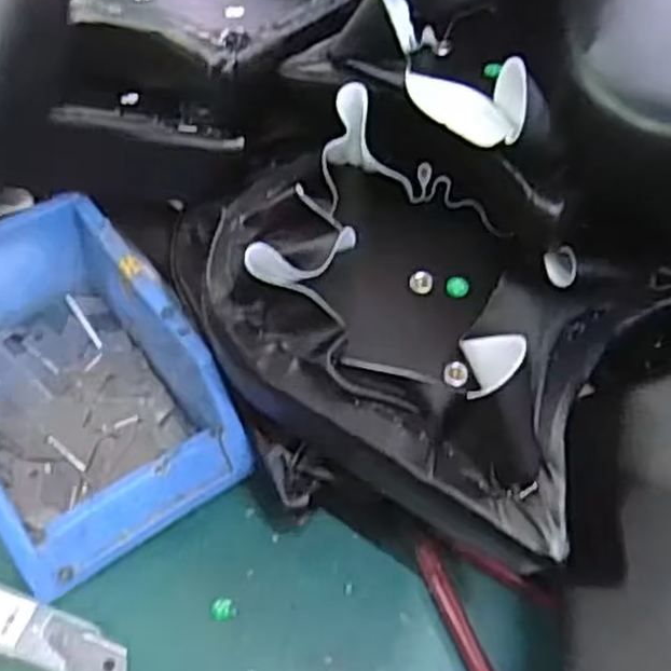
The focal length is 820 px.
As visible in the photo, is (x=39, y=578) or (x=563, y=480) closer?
(x=563, y=480)

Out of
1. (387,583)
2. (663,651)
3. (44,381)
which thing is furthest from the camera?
(44,381)

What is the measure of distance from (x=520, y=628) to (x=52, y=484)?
24.6 centimetres

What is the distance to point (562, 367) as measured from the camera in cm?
37.1

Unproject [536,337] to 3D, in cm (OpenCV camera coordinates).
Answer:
(9.0, 0.0, 36.8)

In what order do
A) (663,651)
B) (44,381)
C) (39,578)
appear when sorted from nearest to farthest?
(663,651), (39,578), (44,381)

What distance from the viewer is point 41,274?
1.578ft

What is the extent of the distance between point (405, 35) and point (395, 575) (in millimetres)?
273

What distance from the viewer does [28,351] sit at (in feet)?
1.579

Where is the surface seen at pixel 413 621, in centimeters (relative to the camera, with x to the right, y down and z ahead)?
(3.8, 13.8, 41.1)

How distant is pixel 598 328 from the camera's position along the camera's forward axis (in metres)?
0.384

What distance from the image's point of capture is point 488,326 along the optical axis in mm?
379

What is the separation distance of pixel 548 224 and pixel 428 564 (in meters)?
0.182

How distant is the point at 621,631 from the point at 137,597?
22.1 centimetres

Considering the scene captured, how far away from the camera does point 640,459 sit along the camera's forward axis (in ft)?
1.227

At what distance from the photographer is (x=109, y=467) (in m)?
0.439

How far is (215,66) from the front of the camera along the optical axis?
40.2cm

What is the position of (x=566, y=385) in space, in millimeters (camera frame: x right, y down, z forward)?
(103, 22, 366)

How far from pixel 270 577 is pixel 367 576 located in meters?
0.048

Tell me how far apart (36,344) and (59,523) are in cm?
13.8

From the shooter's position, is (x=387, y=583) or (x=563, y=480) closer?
(x=563, y=480)

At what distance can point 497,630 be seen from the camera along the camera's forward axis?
41.6 cm

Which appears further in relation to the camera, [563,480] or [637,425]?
[637,425]
